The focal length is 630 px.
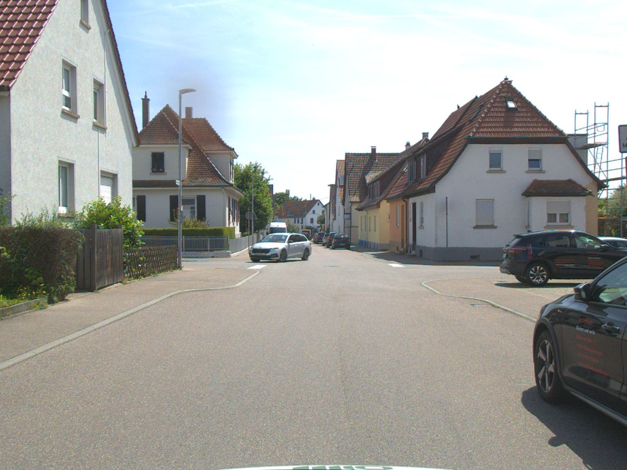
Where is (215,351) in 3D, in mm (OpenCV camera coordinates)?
(-1266, 1437, 8205)

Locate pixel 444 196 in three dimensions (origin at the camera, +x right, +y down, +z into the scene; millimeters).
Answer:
(6950, -1964, 33667)

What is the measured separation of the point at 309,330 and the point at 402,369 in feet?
9.91

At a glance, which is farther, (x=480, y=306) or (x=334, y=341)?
(x=480, y=306)

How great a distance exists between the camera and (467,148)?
111 feet

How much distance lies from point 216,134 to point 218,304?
115ft

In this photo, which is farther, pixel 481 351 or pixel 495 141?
pixel 495 141

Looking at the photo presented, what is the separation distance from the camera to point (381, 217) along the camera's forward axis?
5394cm

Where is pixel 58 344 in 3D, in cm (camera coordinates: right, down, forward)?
(-343, 140, 850)

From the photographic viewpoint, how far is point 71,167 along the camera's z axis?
1809 cm

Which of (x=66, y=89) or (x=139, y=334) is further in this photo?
(x=66, y=89)

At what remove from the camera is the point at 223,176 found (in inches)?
1817

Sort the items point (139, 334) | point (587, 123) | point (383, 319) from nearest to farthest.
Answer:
point (139, 334)
point (383, 319)
point (587, 123)

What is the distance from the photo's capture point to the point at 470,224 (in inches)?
1329

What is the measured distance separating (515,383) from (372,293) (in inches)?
381

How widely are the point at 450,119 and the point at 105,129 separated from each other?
30.1 m

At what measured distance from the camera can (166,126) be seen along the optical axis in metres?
43.1

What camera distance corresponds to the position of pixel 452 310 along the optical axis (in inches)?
521

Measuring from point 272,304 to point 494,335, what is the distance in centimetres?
512

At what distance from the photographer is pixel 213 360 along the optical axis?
757 centimetres

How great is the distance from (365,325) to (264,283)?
27.9 ft

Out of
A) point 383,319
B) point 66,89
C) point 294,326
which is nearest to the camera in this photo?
point 294,326

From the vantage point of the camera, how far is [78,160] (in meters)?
18.3
